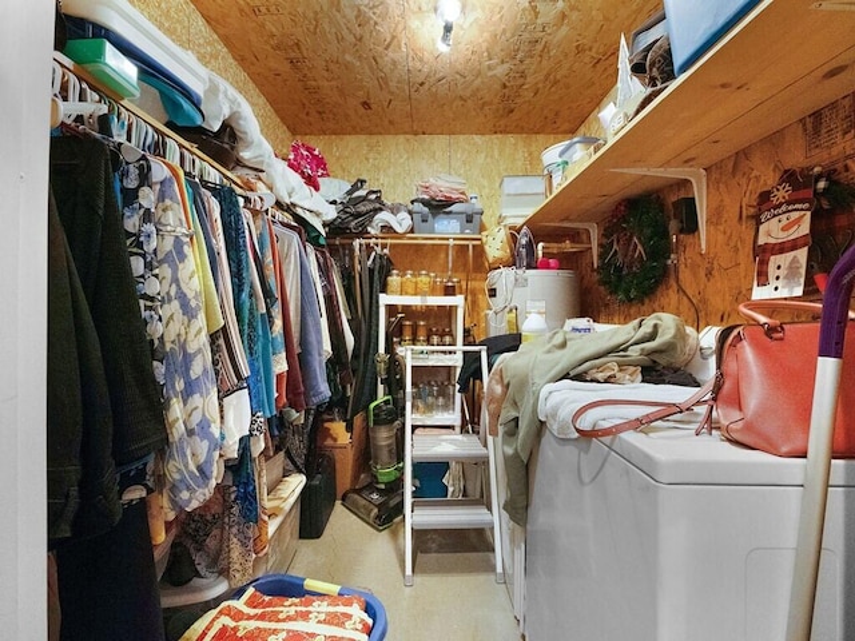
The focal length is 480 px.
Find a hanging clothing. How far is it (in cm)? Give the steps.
Position in the image: (185, 361)
Endpoints: (155, 160), (193, 508)
Size in pixels = √((193 − 155)² + (508 − 160)²) = 350 px
True size ≈ 79.1 cm
Depth = focal length × true size / size in pixels = 480 × 79.1 / 350 = 108.5 cm
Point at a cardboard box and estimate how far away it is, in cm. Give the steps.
Position in the image: (346, 452)
Endpoints: (341, 497), (352, 419)
Size in pixels = √((352 − 341)² + (497 − 419)²) = 79 px
True size ≈ 42.2 cm
Depth = focal length × true size / size in pixels = 480 × 42.2 / 79 = 256.4 cm
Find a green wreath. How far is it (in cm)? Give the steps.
Position in the image: (635, 250)
Endpoints: (624, 302), (645, 196)
Size in pixels = √((645 − 624)² + (302 − 196)²) = 108 px
True size ≈ 42.2 cm
Depth = focal length × true size / size in pixels = 480 × 42.2 / 108 = 187.6 cm
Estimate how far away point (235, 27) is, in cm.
206.9
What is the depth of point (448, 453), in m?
2.05
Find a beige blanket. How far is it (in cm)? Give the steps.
Position in the image: (571, 363)
Endpoints: (501, 430), (664, 313)
Size in pixels = √((664 − 501)² + (430 − 313)²) = 201 px
True size ≈ 55.8 cm
Depth = focal length × true size / size in pixels = 480 × 55.8 / 201 = 133.3 cm
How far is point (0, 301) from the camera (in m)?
0.61
